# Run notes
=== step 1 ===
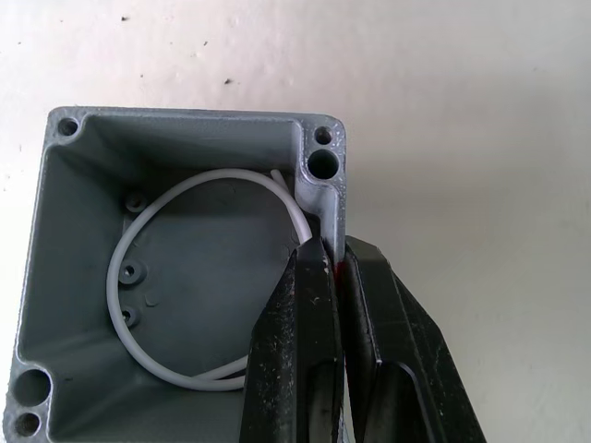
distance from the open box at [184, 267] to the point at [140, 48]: 9 centimeters.
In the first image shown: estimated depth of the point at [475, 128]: 13 centimeters.
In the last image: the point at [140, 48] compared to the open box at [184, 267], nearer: The open box at [184, 267].
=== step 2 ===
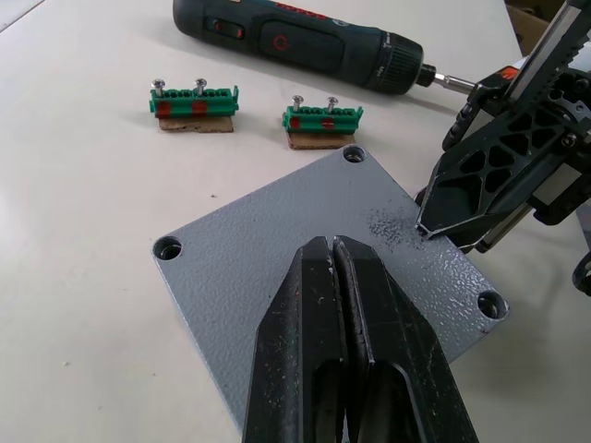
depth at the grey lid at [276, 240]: 11 centimeters.
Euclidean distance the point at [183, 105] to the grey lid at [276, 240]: 13 centimeters.
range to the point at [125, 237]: 16 centimeters.
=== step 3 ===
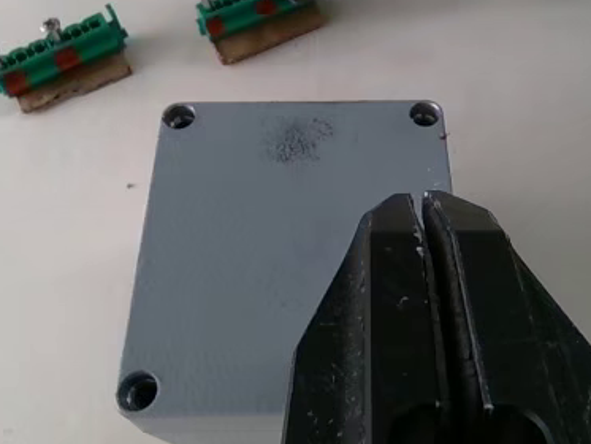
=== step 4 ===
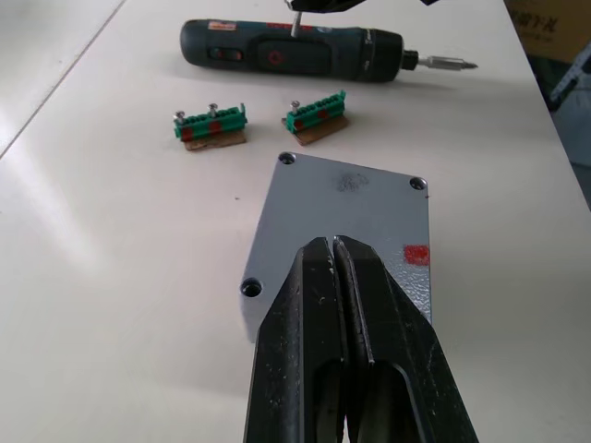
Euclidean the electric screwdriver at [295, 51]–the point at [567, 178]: 22 centimeters.
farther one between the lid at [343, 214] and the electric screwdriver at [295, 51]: The electric screwdriver.
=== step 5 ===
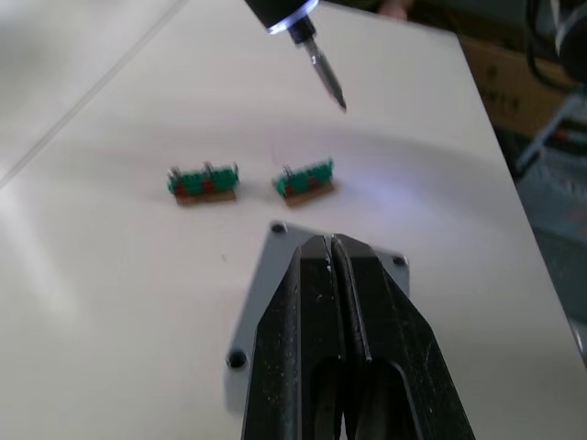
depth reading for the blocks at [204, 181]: 25 centimeters.
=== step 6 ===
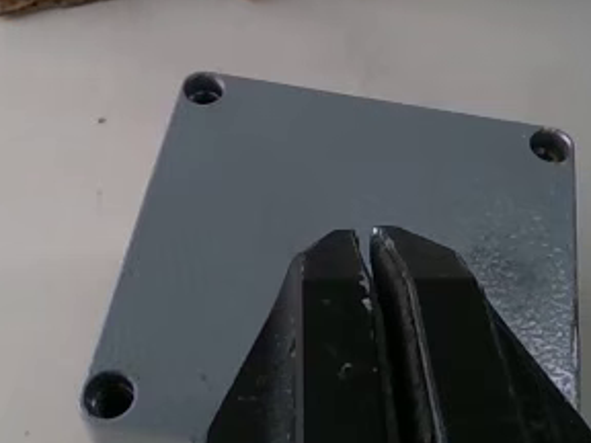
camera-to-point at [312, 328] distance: 7 centimeters.
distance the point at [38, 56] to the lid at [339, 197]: 13 centimeters.
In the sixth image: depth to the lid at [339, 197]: 14 centimeters.
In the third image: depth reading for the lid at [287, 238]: 14 centimeters.
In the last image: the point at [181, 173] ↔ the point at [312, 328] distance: 8 centimeters.
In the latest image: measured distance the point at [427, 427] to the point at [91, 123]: 18 centimeters.
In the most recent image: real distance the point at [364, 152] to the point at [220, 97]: 3 centimeters.
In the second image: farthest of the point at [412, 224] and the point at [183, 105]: The point at [183, 105].
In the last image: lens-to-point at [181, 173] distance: 14 centimeters.
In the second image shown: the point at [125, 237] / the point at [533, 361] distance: 20 centimeters.
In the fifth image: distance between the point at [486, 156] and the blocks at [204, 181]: 26 centimeters.
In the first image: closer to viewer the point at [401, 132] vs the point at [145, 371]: The point at [145, 371].
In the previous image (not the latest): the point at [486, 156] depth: 34 centimeters.
